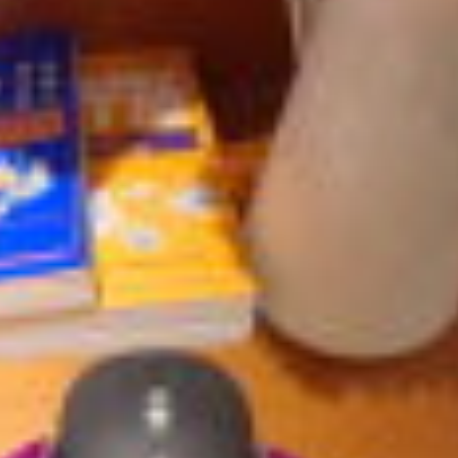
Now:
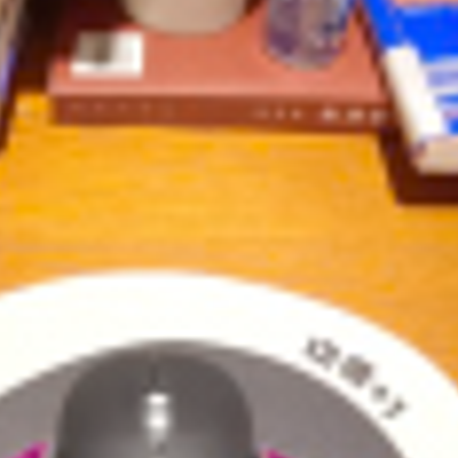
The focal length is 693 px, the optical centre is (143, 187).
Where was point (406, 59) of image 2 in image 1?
out of view
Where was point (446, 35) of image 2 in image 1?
out of view
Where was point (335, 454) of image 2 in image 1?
out of view
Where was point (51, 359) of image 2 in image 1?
out of view
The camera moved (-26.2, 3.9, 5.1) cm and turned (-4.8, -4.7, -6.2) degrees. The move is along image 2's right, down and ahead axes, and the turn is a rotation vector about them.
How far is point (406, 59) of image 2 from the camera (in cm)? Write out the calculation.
Same point in image 1: out of view, so can't triangulate
Estimated depth ≈ 30.0 cm
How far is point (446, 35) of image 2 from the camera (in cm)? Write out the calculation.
Same point in image 1: out of view, so can't triangulate
Estimated depth ≈ 30.8 cm
